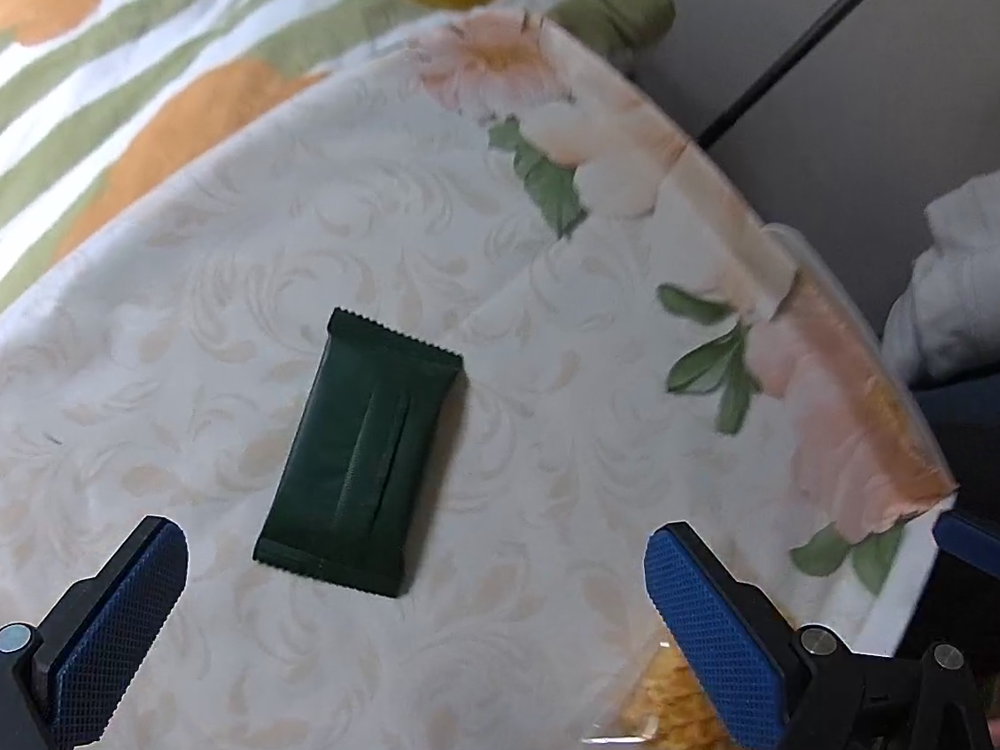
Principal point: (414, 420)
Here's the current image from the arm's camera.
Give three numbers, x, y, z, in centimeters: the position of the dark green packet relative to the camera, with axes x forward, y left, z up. [19.4, 2.1, -2.4]
